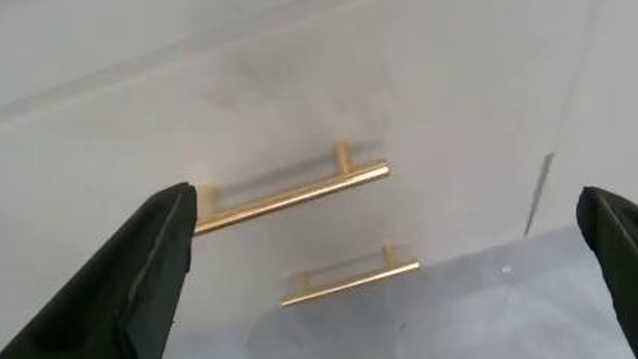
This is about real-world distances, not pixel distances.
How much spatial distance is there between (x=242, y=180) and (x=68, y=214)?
107 millimetres

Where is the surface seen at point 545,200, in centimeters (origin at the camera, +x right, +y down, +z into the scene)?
(23.3, 2.1, 50.2)

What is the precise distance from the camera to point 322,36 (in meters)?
0.24

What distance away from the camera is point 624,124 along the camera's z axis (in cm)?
39.1

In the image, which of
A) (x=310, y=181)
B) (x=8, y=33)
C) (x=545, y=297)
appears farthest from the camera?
(x=545, y=297)

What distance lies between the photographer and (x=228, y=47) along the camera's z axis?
232 millimetres

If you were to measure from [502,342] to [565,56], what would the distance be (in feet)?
1.51

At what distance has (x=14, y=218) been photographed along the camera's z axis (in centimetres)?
31.3

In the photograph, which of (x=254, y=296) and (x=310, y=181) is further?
(x=254, y=296)

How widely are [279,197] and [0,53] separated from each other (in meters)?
0.17

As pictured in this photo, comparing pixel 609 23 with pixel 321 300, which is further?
pixel 321 300

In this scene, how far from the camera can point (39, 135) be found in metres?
0.25

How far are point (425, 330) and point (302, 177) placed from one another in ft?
1.38

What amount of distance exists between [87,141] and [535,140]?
0.30m

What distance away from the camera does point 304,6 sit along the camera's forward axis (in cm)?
22.1

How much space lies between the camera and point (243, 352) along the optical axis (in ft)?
2.44

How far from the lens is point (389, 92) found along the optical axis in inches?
11.24

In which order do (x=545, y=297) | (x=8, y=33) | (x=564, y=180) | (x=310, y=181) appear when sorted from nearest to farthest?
(x=8, y=33), (x=310, y=181), (x=564, y=180), (x=545, y=297)

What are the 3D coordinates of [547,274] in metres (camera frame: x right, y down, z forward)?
(0.307, 0.128, 0.652)

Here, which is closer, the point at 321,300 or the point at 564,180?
the point at 564,180

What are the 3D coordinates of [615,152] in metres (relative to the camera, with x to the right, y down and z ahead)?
(0.265, -0.025, 0.435)

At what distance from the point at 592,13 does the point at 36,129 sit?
28.8cm

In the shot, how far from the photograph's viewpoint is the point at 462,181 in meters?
0.41
